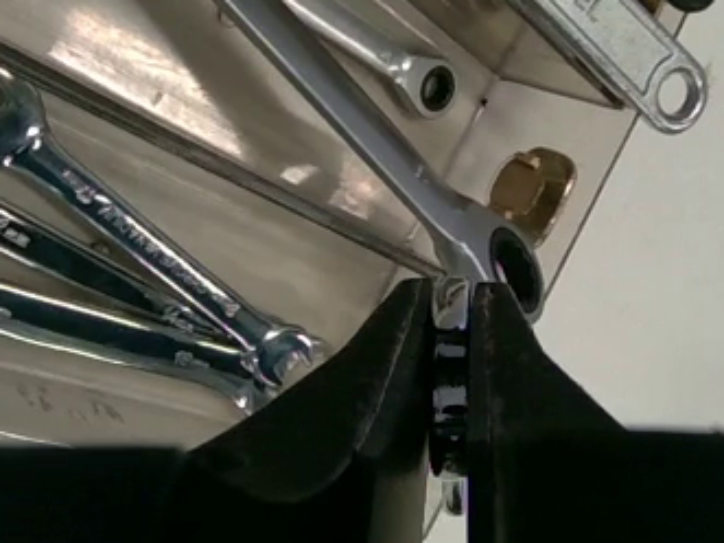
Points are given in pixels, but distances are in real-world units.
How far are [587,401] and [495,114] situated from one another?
235mm

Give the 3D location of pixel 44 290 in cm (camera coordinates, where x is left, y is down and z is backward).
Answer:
(8.4, 0.4, -24.4)

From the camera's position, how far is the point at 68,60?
228 millimetres

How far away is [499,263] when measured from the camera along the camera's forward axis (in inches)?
10.32

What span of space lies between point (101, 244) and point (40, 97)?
4.4 cm

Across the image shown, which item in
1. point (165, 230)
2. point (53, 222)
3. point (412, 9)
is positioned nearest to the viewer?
point (53, 222)

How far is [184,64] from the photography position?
24.6 centimetres

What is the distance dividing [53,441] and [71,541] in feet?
0.790

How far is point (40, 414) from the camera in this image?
25.9cm

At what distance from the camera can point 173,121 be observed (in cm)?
25.0

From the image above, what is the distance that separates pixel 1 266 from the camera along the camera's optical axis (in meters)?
0.236

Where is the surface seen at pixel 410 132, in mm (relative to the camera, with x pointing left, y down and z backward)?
(-17, -50, -303)

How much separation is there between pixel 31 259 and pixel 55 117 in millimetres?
38

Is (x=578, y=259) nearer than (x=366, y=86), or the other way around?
(x=366, y=86)

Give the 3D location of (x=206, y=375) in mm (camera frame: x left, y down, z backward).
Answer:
(47, 32, -279)

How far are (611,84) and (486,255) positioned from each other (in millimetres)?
70

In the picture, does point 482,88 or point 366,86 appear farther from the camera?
point 482,88

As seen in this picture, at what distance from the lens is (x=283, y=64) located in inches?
8.48

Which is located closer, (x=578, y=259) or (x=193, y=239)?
(x=193, y=239)

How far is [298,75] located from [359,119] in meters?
0.021

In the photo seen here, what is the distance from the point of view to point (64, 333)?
252 millimetres

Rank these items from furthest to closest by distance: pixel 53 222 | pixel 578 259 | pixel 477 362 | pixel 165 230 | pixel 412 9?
1. pixel 578 259
2. pixel 412 9
3. pixel 165 230
4. pixel 53 222
5. pixel 477 362

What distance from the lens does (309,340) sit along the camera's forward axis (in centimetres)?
29.6
